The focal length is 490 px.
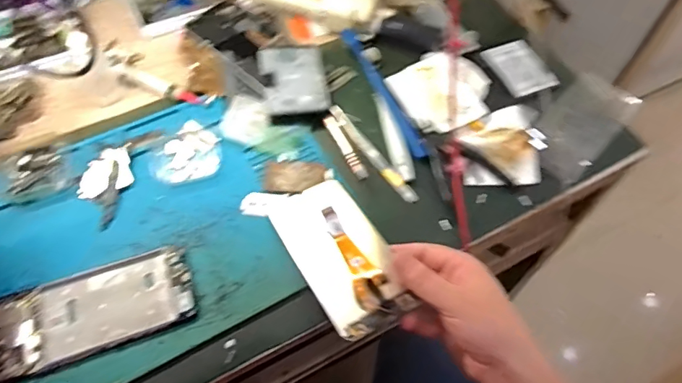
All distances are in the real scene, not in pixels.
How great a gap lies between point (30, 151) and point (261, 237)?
0.805 feet

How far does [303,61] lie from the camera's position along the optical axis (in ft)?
1.789

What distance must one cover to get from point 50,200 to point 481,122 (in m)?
0.432

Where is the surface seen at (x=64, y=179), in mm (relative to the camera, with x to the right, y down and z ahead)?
(-261, -11, 482)

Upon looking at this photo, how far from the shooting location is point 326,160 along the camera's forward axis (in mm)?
502

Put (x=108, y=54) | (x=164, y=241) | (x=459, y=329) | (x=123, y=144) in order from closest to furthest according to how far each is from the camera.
(x=459, y=329)
(x=164, y=241)
(x=123, y=144)
(x=108, y=54)

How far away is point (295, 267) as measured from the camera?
0.433 metres

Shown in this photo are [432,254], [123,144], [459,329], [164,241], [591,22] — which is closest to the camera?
[459,329]

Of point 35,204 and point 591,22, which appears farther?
point 591,22

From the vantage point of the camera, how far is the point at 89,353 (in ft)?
1.317

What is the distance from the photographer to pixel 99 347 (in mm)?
404

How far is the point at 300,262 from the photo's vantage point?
42.9 centimetres

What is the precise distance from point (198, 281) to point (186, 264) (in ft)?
0.065

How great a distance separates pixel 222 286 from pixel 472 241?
23.1 cm

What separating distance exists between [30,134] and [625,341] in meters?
1.469

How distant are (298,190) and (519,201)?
22.1 centimetres

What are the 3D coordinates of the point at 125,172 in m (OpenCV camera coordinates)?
(-0.206, -0.018, 0.485)

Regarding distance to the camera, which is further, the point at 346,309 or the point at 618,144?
the point at 618,144

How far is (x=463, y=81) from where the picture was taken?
0.542m

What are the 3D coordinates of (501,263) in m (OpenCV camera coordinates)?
(0.206, 0.093, 0.621)

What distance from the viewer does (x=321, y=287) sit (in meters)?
0.408

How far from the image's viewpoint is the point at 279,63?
54.0 centimetres
